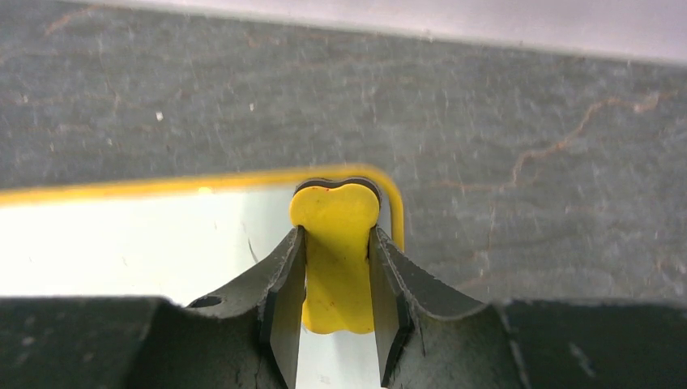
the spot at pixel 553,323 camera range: 0.033 m
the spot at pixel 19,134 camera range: 0.361 m
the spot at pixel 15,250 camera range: 0.163 m
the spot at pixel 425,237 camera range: 0.304 m
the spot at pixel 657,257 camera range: 0.291 m
